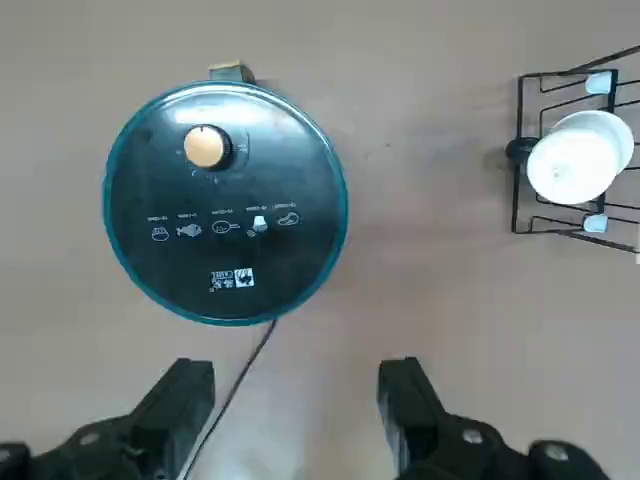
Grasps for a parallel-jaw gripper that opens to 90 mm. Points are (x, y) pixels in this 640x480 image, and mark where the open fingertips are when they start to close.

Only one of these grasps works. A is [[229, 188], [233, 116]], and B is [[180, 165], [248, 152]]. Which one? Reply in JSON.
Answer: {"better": "B", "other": "slips"}

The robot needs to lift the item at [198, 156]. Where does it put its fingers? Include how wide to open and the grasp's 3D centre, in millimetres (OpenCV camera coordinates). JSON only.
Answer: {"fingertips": [[208, 185], [216, 113]], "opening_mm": 57, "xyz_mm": [-90, -77, 314]}

